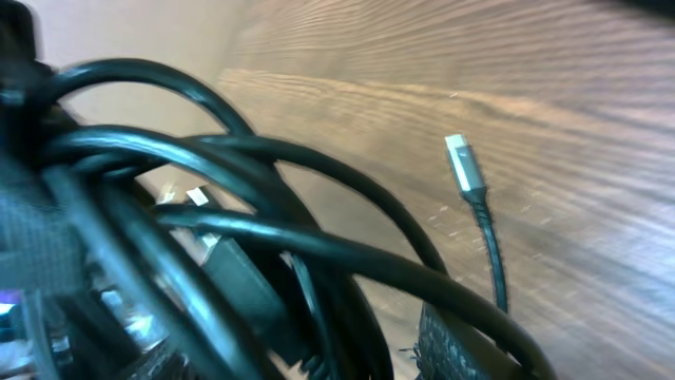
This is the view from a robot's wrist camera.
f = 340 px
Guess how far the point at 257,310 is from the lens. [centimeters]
8 centimeters, roughly.
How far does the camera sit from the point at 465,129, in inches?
Its depth is about 9 inches.
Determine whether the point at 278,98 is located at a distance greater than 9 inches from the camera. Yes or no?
yes
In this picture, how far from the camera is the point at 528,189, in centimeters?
About 20 centimeters from the camera.
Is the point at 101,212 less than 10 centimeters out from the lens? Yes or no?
yes
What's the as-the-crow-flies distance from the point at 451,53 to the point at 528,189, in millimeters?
Around 132 millimeters.
